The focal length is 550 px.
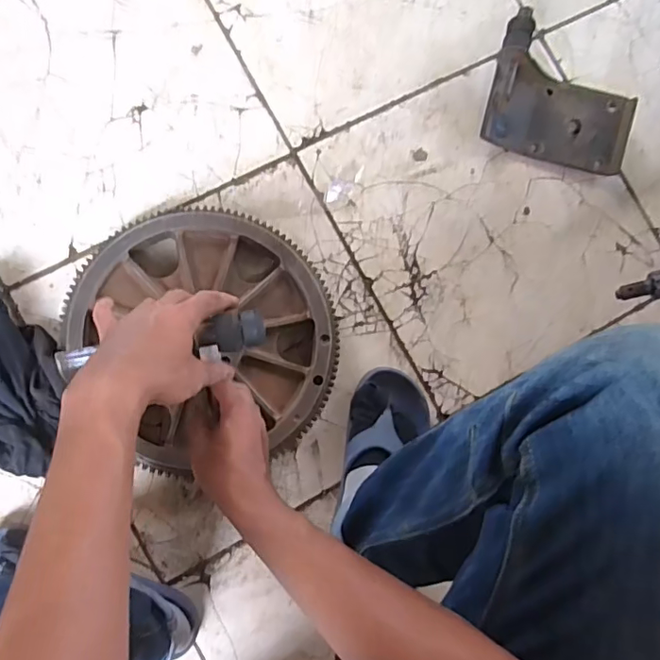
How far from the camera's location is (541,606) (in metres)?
0.302

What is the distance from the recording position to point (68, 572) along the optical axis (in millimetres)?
238

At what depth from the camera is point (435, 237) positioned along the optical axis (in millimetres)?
762

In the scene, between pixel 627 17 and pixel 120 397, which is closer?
pixel 120 397

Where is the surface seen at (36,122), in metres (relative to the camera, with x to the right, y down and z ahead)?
(-0.372, -0.258, 0.699)

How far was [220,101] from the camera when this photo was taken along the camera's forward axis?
744 mm

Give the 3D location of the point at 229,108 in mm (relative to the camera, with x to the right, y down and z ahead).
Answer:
(-133, -284, 745)

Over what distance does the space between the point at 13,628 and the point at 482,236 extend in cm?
69.8

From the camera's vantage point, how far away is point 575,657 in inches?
11.59

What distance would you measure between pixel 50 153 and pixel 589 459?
2.290 ft

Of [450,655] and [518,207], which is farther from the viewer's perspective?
[518,207]

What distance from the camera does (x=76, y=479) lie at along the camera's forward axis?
0.275m

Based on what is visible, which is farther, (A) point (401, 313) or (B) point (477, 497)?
(A) point (401, 313)

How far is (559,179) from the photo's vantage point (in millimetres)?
807

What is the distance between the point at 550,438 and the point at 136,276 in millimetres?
494

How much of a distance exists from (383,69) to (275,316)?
38.3 centimetres

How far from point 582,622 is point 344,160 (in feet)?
2.018

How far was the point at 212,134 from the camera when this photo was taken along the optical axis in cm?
73.5

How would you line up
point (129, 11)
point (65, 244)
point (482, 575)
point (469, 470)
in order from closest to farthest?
point (482, 575) → point (469, 470) → point (65, 244) → point (129, 11)

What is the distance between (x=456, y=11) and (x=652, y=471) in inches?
29.78

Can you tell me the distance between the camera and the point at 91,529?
25.8 centimetres

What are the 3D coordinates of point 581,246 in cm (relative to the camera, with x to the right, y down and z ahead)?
(34.3, -10.9, 80.3)

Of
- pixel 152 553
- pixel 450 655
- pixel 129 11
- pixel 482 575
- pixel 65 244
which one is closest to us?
pixel 450 655
